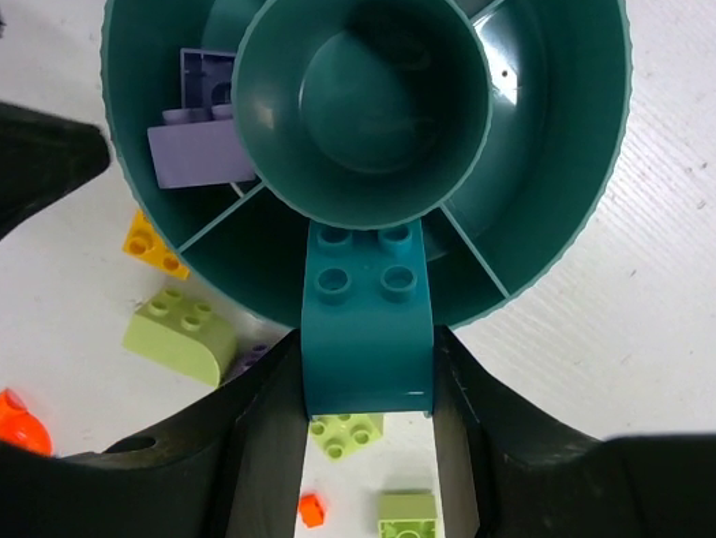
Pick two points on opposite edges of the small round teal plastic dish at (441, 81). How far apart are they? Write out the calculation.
Physical size ≈ 14.9 cm
Opposite edges: (112, 132), (622, 132)
Apparent size = 622 - 112 = 510 px
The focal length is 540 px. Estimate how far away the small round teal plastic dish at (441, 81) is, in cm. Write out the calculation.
Distance from the camera = focal length · physical size / apparent size = 540 · 14.9 / 510 = 15.8 cm
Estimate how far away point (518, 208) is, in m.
0.192
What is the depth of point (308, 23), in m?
0.145
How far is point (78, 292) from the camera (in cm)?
26.9
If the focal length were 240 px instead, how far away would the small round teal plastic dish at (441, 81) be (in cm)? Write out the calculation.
Distance from the camera = focal length · physical size / apparent size = 240 · 14.9 / 510 = 7.0 cm
